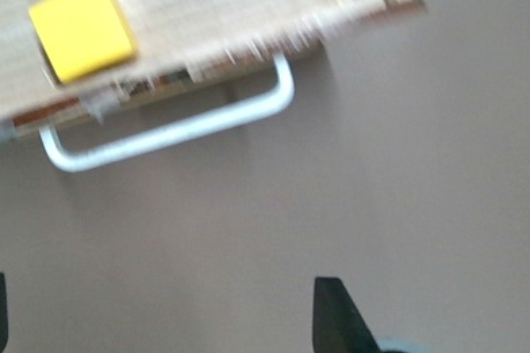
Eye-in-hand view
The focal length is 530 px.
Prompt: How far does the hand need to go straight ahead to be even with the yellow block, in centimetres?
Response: 16.9

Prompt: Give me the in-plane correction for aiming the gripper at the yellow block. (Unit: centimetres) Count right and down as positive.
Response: [-6.1, -8.7]

